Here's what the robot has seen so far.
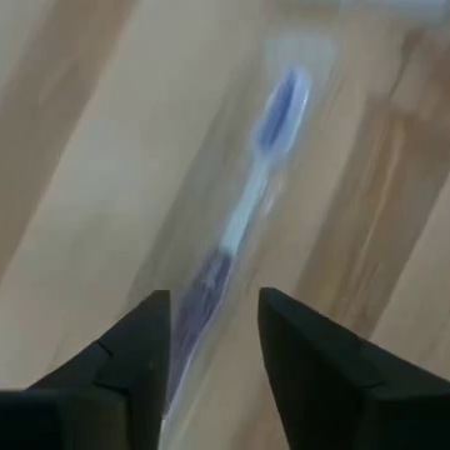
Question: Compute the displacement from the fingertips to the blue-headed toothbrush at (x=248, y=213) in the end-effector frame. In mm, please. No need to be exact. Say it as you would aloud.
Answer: fourteen millimetres right; ten millimetres up; forty-six millimetres forward

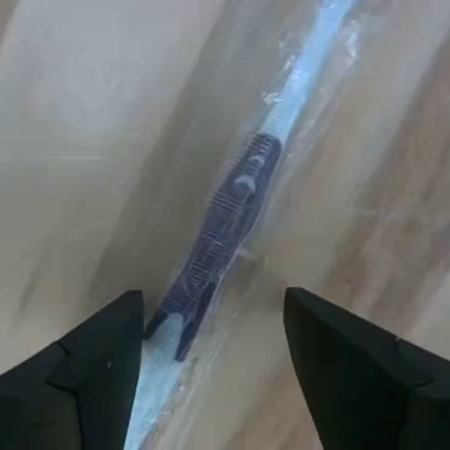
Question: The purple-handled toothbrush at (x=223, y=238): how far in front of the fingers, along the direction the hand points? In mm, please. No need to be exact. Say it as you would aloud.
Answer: six millimetres

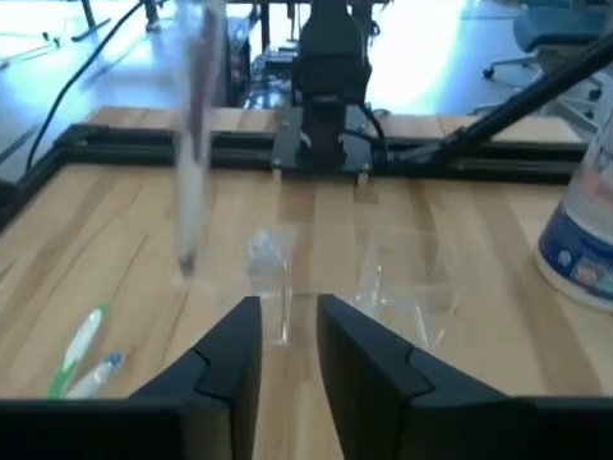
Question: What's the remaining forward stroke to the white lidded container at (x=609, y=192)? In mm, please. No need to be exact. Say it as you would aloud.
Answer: two hundred two millimetres

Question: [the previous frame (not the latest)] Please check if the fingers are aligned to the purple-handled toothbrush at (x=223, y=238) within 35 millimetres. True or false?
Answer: true

